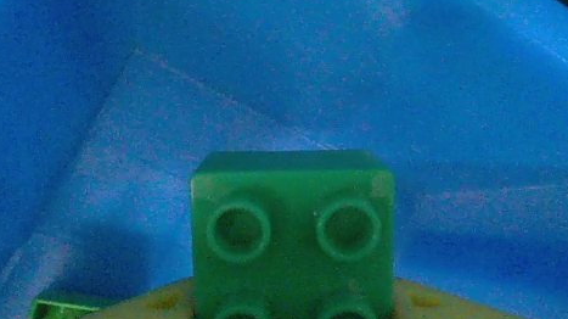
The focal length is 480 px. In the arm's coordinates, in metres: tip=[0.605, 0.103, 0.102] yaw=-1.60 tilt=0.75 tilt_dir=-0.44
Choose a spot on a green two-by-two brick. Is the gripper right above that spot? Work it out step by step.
Green two-by-two brick: pixel (291, 273)
Spot straight below the gripper: (293, 302)
Error right in the picture ≈ -0.007 m
Error up in the picture ≈ 0.007 m
Picture right, in the arm's axes = (cos(yaw), sin(yaw)) = (cos(-1.60), sin(-1.60)) = (-0.029, -1.000)
Picture up, in the arm's axes = (-sin(yaw), cos(yaw)) = (1.000, -0.029)
Move = error right × picture right + error up × picture up = -0.007 × (-0.029, -1.000) + 0.007 × (1.000, -0.029) = (0.007, 0.007) m
New position = tip + move = (0.605, 0.103) + (0.007, 0.007) = (0.612, 0.110) m
Distance to move = √(0.007² + 0.007²) = 0.010 m
Lined up (within 0.02 m)? 0.010 < 0.02, so yes
